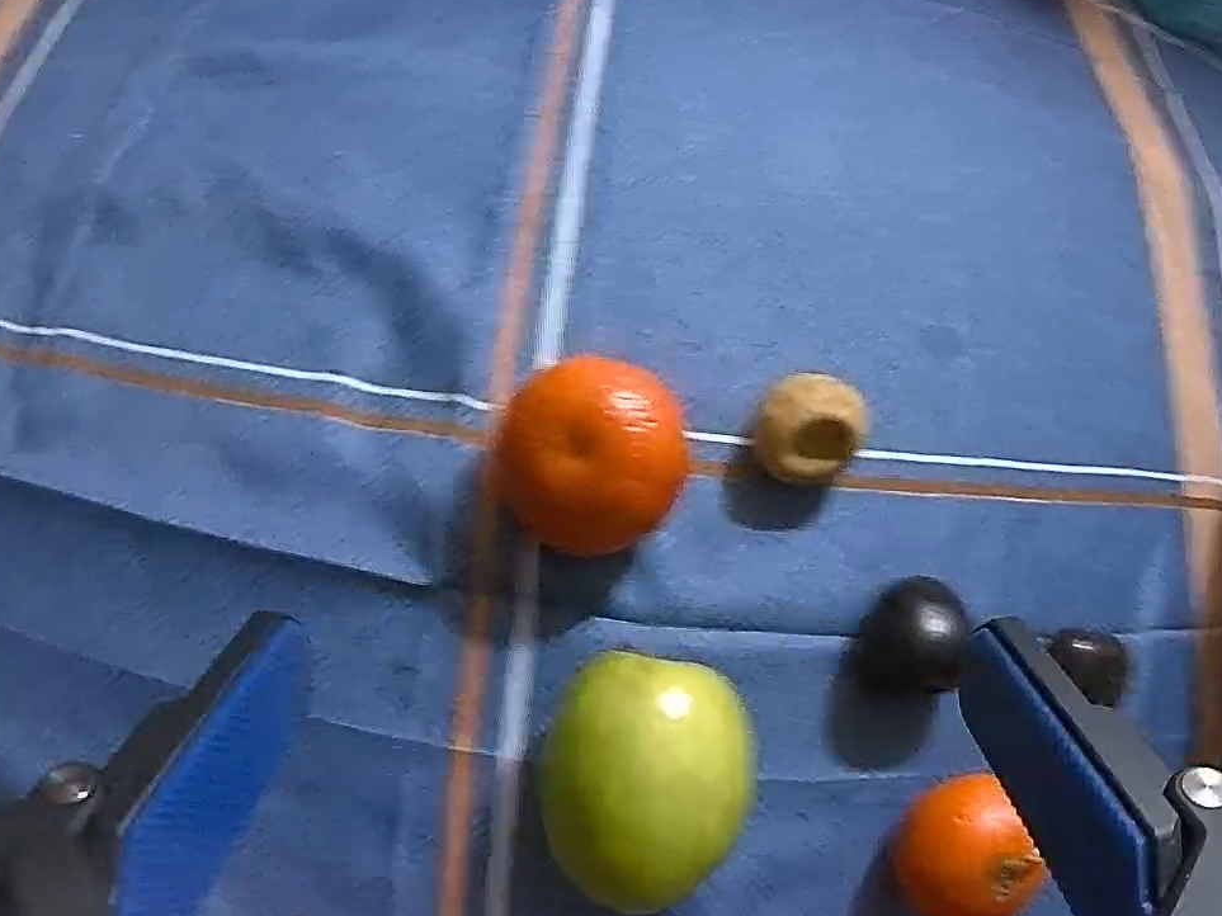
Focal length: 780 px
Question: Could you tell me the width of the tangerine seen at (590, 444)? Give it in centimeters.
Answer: It's about 3.6 cm across.

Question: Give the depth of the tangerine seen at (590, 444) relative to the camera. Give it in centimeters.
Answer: About 14.2 cm.

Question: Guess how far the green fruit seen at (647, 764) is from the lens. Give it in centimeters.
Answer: The depth is 11.9 cm.

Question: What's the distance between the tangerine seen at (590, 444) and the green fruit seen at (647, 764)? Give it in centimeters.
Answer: About 5.8 cm apart.

